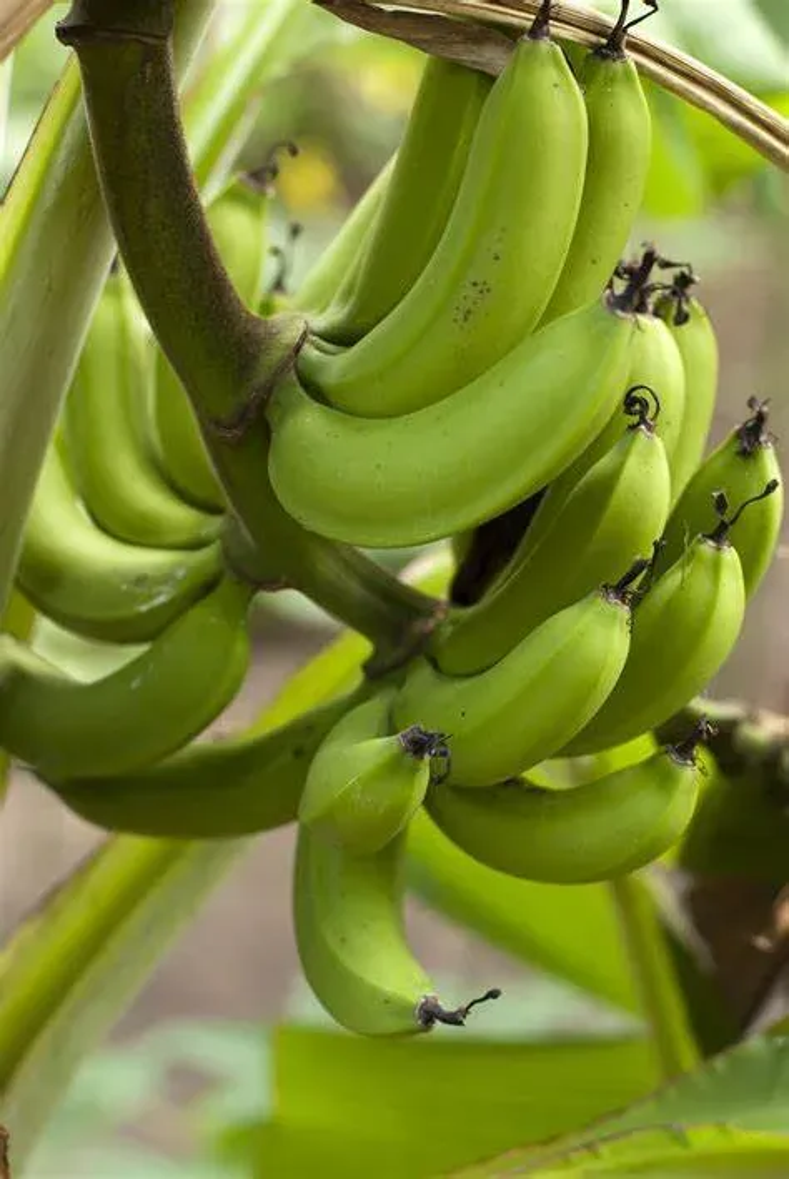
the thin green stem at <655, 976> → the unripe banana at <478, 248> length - 481 mm
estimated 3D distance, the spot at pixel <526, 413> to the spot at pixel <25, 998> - 393 mm
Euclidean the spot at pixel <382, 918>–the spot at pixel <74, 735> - 141 mm
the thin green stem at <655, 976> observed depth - 1118 mm
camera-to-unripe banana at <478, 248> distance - 754 mm
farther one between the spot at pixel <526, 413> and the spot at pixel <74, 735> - The spot at pixel <74, 735>
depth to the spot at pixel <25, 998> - 985 mm
